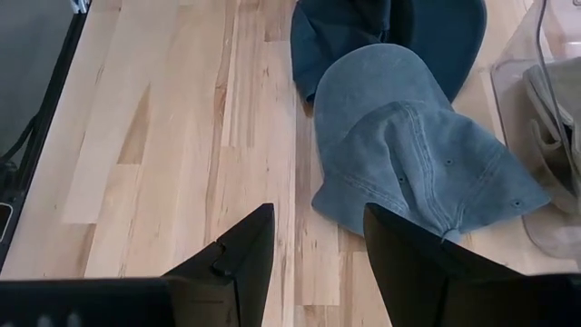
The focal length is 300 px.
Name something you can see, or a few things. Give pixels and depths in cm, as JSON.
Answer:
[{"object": "light blue cap", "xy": [409, 155], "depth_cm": 27.1}]

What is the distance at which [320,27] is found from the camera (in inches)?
14.64

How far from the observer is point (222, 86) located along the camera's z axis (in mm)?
377

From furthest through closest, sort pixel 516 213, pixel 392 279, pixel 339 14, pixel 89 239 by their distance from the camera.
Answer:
pixel 339 14 → pixel 89 239 → pixel 516 213 → pixel 392 279

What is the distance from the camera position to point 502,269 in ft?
0.200

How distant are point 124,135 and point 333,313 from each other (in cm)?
31.7

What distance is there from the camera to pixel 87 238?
12.67 inches

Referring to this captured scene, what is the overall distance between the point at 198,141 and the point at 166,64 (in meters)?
0.131

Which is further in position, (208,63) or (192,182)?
(208,63)

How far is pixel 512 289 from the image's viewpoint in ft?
0.141

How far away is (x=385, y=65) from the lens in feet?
1.012

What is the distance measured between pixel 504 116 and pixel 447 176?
5.06 inches

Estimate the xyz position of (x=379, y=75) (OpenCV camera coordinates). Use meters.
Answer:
(0.088, -0.092, 0.305)

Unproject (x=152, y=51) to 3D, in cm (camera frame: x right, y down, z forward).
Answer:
(-20.0, -15.7, 40.6)

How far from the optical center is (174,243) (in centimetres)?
31.2

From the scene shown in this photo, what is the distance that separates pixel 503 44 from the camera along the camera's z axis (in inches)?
14.38

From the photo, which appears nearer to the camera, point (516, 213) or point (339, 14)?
point (516, 213)

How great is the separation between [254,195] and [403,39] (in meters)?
0.248
